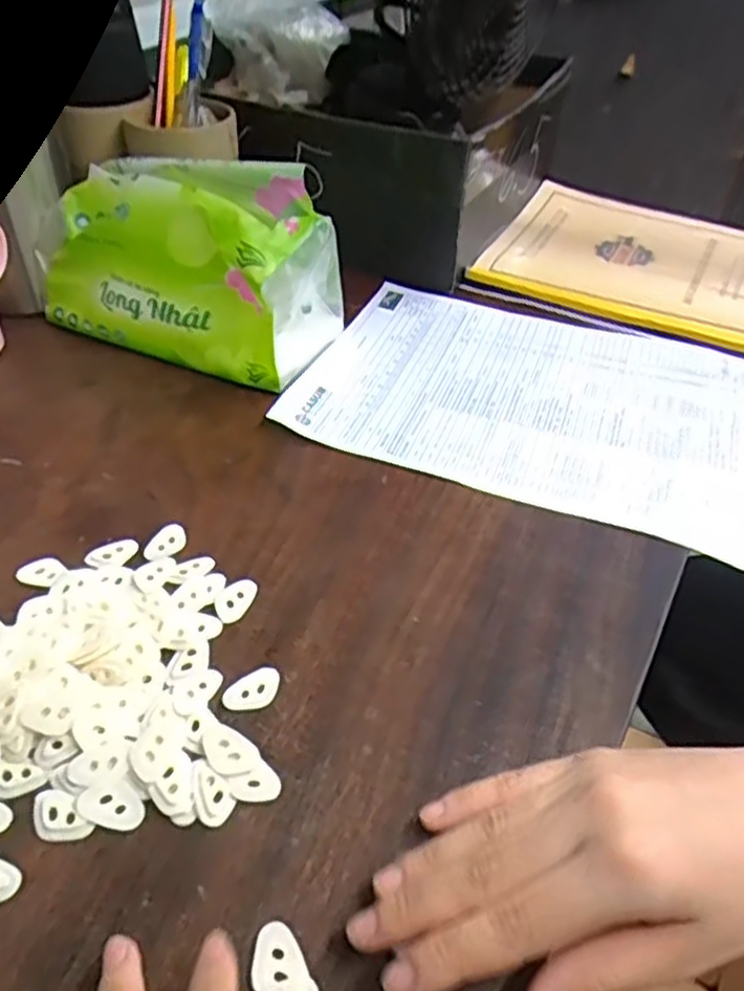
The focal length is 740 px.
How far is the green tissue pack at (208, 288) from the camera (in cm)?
50.1
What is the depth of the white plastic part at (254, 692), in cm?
32.3
